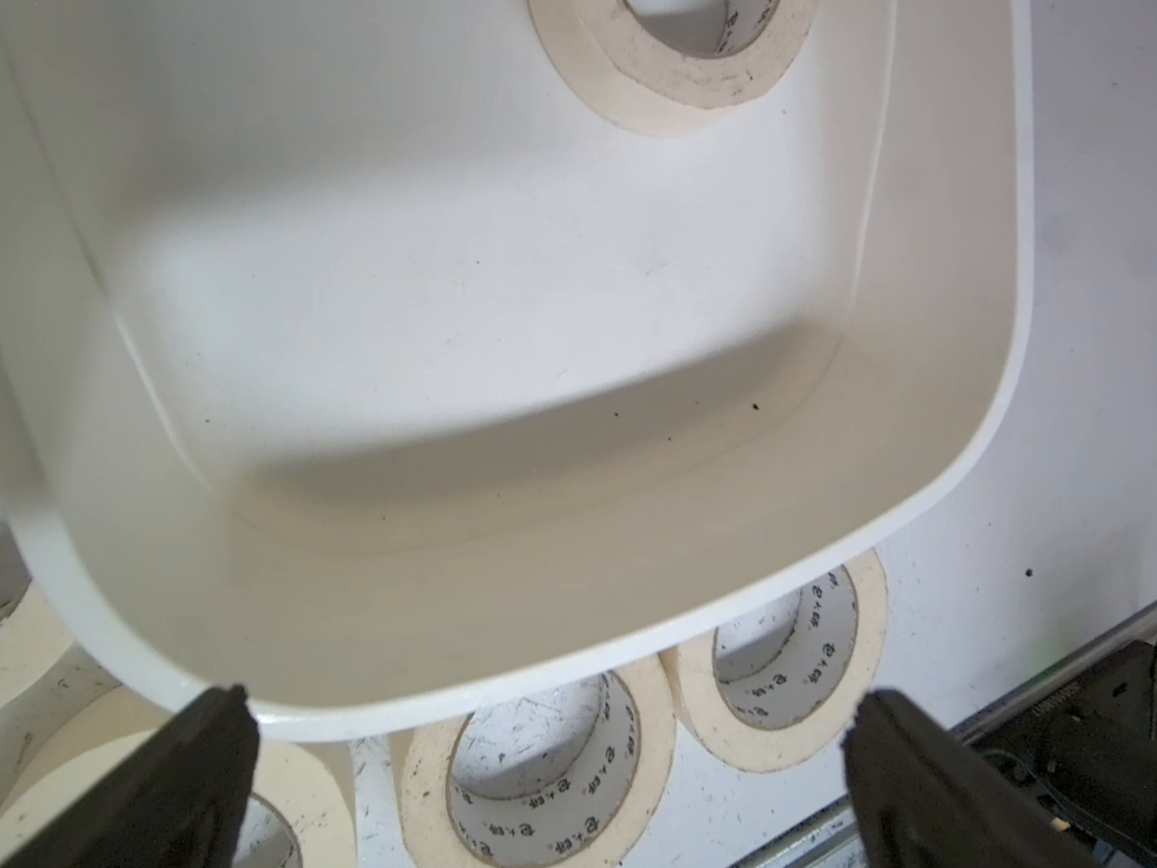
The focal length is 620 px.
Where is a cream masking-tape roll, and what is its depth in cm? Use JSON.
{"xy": [516, 848], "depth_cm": 25.4}
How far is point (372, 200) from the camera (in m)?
0.234
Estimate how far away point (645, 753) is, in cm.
25.8
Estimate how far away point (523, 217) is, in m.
0.254
